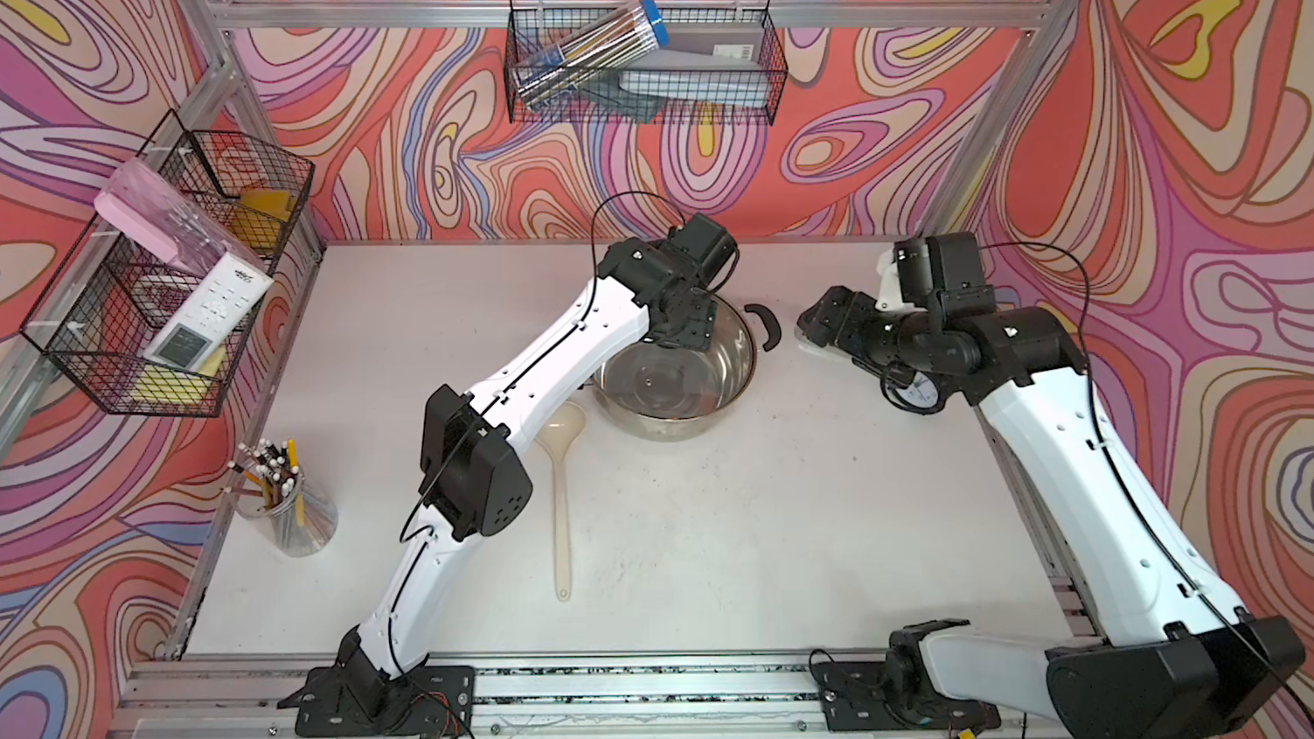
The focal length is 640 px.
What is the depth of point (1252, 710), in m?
0.41
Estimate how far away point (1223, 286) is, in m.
0.68
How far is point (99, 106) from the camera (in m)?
0.72
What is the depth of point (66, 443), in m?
0.69
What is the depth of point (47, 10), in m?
0.66
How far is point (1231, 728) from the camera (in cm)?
42.0
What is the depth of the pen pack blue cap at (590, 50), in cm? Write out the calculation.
Endpoints: (517, 85), (664, 16)
Physical span ≈ 20.2 cm
Span in pixels = sqrt((664 - 517)^2 + (85 - 16)^2) = 162 px
Depth = focal length * physical span / span in pixels = 640 * 20.2 / 162 = 79.8 cm
